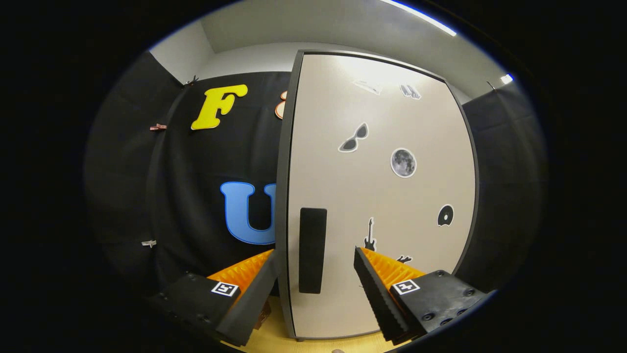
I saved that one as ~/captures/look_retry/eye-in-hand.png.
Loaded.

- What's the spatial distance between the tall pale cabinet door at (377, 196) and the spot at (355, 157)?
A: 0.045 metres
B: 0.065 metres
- B: 0.065 metres
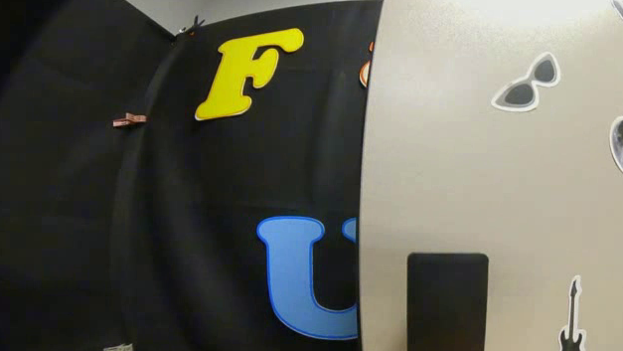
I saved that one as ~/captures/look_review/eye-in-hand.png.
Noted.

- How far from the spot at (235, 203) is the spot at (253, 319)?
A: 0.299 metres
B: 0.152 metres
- A: 0.299 metres
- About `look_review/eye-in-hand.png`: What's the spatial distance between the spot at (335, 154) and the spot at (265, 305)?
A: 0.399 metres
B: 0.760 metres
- A: 0.399 metres
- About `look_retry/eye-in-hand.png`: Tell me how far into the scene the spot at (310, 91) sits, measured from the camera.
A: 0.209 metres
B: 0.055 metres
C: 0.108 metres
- A: 0.209 metres
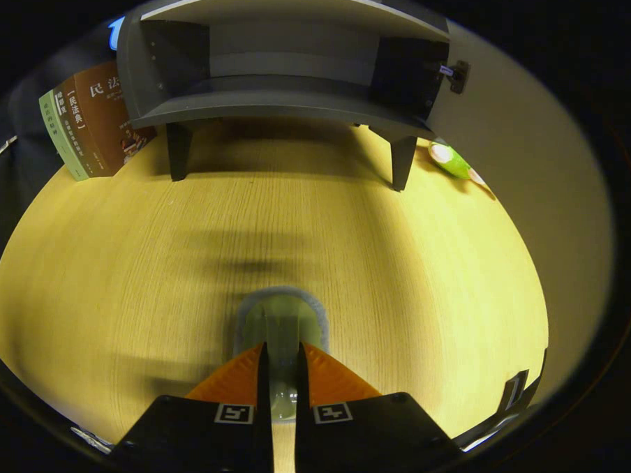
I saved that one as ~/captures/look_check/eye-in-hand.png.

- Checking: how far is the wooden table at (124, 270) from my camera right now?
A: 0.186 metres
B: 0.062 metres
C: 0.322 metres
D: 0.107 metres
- A: 0.186 metres
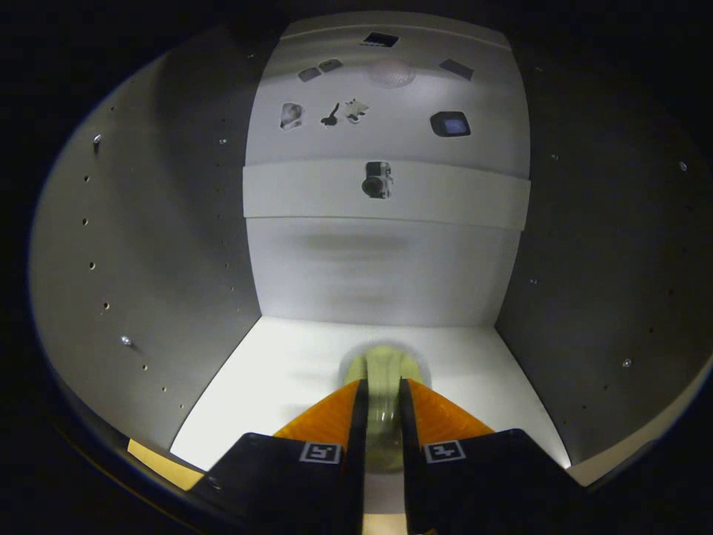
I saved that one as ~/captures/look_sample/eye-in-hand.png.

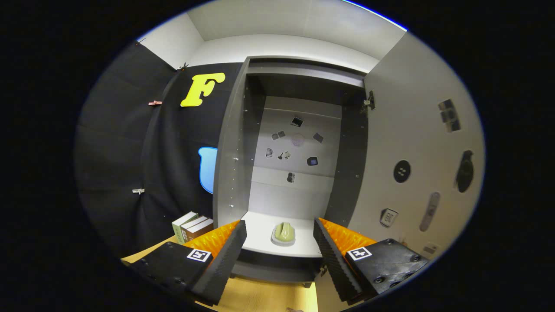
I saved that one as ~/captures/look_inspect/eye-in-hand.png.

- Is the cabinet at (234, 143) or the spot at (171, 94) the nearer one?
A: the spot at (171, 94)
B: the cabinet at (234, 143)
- B: the cabinet at (234, 143)
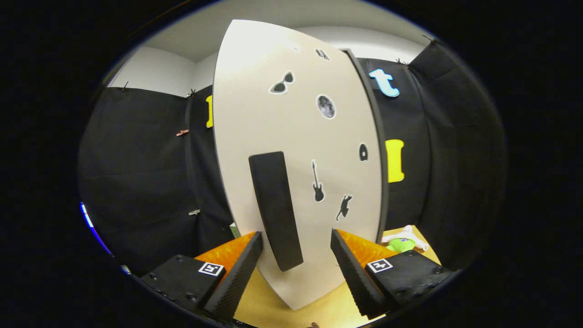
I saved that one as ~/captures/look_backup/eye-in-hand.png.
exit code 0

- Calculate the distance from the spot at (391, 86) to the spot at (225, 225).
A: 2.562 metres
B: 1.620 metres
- B: 1.620 metres
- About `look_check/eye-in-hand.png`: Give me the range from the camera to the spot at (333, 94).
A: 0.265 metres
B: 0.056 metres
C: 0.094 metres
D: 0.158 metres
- A: 0.265 metres
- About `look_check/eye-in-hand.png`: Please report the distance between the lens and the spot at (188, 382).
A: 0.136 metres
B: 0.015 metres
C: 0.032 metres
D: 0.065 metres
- A: 0.136 metres
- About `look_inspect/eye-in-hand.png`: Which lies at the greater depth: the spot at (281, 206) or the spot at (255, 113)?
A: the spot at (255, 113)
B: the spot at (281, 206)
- B: the spot at (281, 206)
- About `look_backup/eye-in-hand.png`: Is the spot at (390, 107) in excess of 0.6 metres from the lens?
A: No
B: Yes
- B: Yes
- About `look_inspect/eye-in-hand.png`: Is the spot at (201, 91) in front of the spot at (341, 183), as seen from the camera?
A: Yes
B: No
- B: No
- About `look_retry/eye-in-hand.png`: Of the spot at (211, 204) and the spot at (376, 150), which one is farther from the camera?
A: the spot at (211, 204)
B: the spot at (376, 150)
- A: the spot at (211, 204)
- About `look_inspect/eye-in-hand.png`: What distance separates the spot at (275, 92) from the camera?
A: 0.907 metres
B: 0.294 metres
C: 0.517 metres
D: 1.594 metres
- C: 0.517 metres
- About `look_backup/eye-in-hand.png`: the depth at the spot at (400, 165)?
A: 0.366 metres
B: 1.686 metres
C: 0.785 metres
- C: 0.785 metres
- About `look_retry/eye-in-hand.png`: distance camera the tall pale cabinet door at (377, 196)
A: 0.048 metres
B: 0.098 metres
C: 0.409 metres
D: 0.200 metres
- D: 0.200 metres
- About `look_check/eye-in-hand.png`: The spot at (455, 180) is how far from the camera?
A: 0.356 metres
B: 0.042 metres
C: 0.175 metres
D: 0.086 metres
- A: 0.356 metres
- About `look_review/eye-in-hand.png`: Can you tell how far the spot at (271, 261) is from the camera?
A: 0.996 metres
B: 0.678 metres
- B: 0.678 metres
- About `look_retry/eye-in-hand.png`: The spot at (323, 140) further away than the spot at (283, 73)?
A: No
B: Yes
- A: No
